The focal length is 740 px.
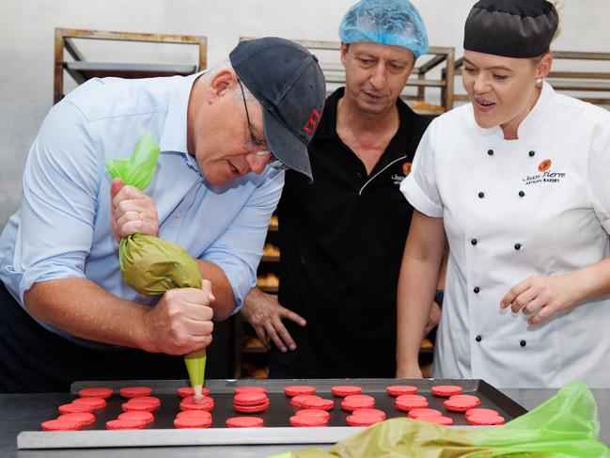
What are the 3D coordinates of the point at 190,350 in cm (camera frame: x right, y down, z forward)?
(-22, 24, 145)

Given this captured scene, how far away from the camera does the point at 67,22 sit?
13.4 feet

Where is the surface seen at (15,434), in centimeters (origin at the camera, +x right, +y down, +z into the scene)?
(-49, 35, 126)

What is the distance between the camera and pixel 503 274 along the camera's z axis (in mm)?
1914

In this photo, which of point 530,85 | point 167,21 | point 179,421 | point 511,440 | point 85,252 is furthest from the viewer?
point 167,21

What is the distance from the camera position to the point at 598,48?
434cm

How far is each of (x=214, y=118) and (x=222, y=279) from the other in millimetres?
393

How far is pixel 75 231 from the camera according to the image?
1.52 meters

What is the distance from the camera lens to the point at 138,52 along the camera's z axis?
4.14 metres

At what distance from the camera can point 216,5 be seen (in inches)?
164

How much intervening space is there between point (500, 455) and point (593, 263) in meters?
0.96

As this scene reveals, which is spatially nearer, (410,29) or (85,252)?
(85,252)

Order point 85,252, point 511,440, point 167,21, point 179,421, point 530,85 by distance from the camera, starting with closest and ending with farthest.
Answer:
point 511,440 → point 179,421 → point 85,252 → point 530,85 → point 167,21

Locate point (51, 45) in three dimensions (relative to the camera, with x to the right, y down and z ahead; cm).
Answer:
(-141, -102, 410)

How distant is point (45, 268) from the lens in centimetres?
149

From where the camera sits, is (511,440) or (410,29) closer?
(511,440)

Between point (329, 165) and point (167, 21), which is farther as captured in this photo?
point (167, 21)

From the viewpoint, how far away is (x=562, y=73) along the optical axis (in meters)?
3.83

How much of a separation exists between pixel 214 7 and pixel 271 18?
32cm

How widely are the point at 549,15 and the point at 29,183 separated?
4.21ft

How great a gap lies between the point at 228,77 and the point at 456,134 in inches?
30.9

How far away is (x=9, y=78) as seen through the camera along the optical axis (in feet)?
13.4

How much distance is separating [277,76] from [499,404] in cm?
80
